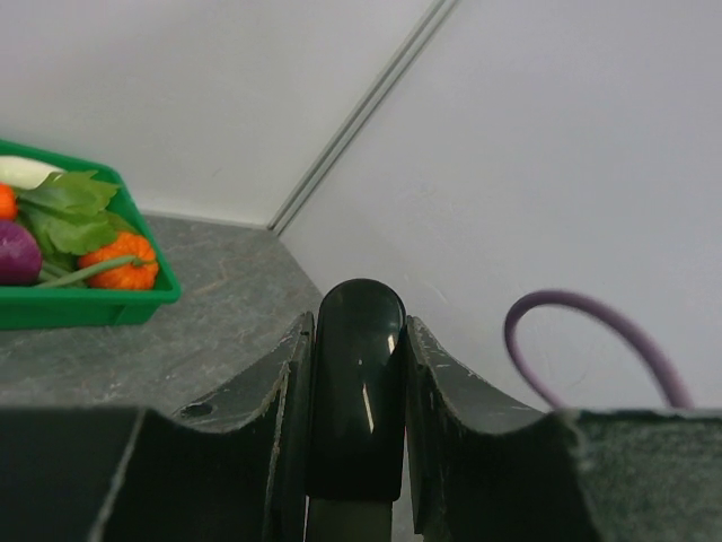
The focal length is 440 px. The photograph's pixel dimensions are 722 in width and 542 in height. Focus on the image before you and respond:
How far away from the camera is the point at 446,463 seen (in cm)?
6.8

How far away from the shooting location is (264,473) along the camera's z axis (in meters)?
0.063

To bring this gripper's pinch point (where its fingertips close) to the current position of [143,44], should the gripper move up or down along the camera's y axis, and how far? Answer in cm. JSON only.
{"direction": "up", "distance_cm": 30.0}

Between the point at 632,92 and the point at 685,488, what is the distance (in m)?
0.772

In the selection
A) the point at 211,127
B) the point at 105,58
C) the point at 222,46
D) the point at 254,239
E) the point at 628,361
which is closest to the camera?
the point at 105,58

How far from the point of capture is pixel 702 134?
0.604 m

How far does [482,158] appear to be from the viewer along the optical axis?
2.496ft

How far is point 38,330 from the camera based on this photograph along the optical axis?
43.2 centimetres

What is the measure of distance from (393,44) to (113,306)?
25.72 inches

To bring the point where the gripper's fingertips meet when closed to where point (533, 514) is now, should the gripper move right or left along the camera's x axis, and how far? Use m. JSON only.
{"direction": "right", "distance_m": 0.018}

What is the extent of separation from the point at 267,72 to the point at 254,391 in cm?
69.4

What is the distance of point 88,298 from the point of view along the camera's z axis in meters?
0.425

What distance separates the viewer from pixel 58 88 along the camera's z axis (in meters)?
0.515

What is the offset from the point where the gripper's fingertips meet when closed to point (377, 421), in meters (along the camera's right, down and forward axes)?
(0.005, 0.021, -0.029)

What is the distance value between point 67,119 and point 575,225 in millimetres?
722

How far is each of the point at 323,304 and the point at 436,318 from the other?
0.678 meters

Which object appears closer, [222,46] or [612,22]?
[222,46]

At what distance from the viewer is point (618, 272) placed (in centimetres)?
65.4

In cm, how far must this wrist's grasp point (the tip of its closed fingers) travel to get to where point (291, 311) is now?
62.2

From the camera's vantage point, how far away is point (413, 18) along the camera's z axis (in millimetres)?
795

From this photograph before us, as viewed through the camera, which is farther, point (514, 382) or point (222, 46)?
point (514, 382)

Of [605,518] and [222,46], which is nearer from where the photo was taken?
[605,518]

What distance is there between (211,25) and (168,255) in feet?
1.054

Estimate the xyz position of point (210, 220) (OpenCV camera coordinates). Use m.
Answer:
(-0.286, -0.093, 0.801)

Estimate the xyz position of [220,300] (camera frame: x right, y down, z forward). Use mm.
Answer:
(-217, 42, 651)

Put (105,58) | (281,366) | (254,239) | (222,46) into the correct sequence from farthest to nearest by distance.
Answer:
(254,239), (222,46), (105,58), (281,366)

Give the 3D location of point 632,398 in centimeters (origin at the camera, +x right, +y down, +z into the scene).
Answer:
(38.9, 18.5, 64.4)
